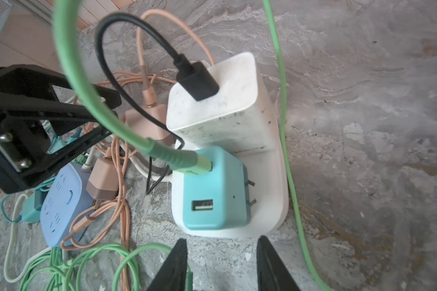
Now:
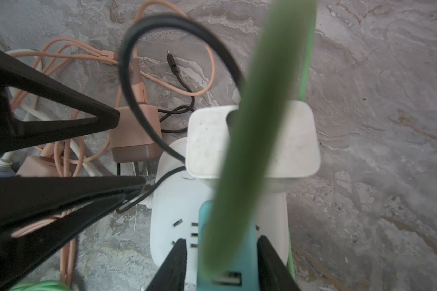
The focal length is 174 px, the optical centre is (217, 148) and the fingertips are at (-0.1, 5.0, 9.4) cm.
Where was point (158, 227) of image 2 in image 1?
[176, 194]
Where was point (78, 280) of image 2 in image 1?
[132, 245]
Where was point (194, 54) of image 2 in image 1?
[202, 54]
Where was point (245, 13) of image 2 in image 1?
[244, 2]
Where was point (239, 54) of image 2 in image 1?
[240, 41]
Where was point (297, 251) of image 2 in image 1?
[305, 210]
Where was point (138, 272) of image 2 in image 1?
[171, 237]
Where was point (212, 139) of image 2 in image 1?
[184, 101]
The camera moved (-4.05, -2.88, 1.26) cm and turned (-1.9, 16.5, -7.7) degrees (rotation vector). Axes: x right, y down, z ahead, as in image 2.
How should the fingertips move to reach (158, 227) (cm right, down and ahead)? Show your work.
In image 1: (176, 194)
Lens distortion: small
With the camera's turn undone = (176, 194) rotated by (1.9, -16.5, 7.7) degrees = (112, 183)
Shift in x = 112 - 158 = -46 px
Pixels from centre = 112 - 217 = -105 px
Depth = (focal length · move right - pixels from centre · move ahead) / shift = (174 · (-4.05) - (-105) · 1.26) / (-46) = (-704.7 - (-132.3)) / (-46) = -572.4 / (-46) = 12.4 cm
Right of the camera ≈ -4.2 cm
Down from the camera ≈ 5.3 cm
Offset = (right, down, depth) - fingertips = (-4.2, 5.3, 12.4) - (-0.1, 5.0, 9.4) = (-4.1, 0.3, 3.0) cm
Between the fingers? no
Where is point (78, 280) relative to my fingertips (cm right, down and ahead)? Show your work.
In image 1: (132, 245)
Lens distortion: small
With the camera's turn undone = (132, 245) rotated by (1.9, -16.5, 7.7) degrees = (44, 240)
Shift in y = 240 - 280 = -40 px
Pixels from centre = 240 - 148 = 92 px
Depth = (focal length · move down - pixels from centre · move ahead) / shift = (174 · (-2.88) - 92 · 1.26) / (-40) = (-501.12 - 115.92) / (-40) = -617.04 / (-40) = 15.4 cm
Right of the camera ≈ -12.3 cm
Down from the camera ≈ 11.0 cm
Offset = (right, down, depth) - fingertips = (-12.3, 11.0, 15.4) - (-0.1, 5.0, 9.4) = (-12.2, 6.0, 6.0) cm
Between the fingers? no
